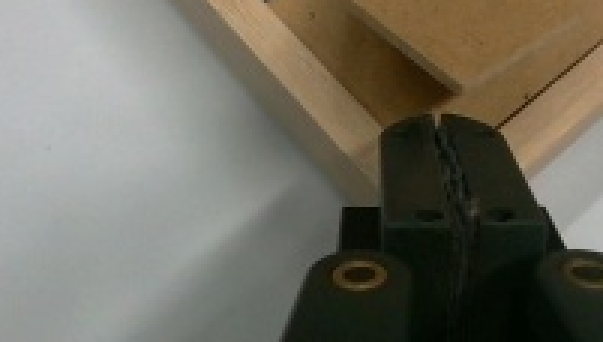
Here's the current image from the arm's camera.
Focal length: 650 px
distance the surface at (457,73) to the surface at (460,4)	1.6 cm
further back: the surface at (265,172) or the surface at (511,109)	The surface at (265,172)
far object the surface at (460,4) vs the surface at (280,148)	The surface at (280,148)
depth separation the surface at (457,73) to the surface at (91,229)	6.0 cm
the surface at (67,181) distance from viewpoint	15.3 cm
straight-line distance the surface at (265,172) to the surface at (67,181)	4.4 cm
